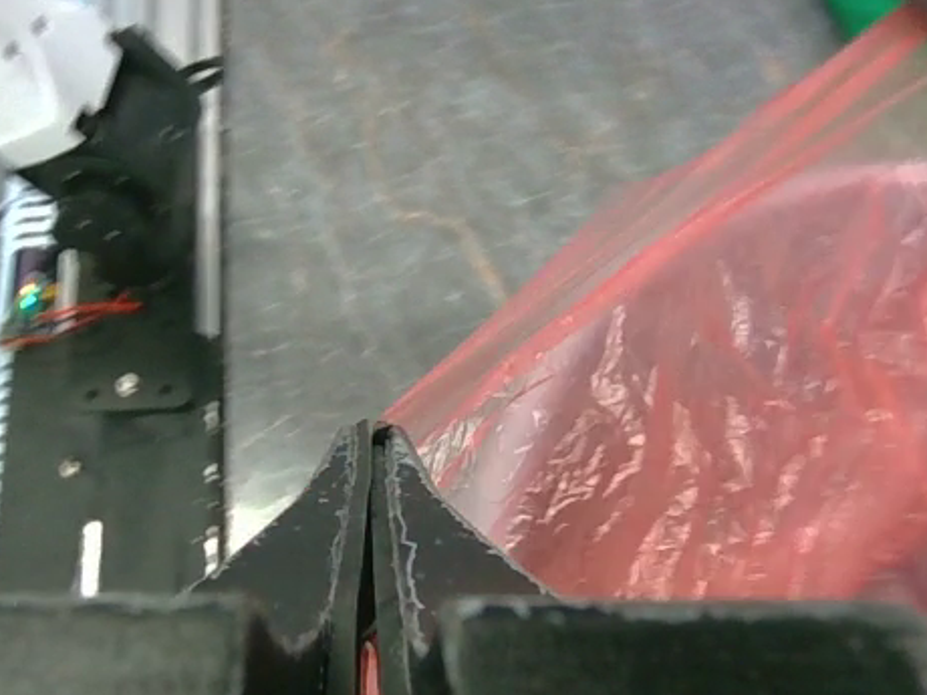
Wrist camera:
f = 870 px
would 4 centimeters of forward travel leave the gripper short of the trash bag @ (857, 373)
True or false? true
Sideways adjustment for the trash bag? right by 12.8 centimeters
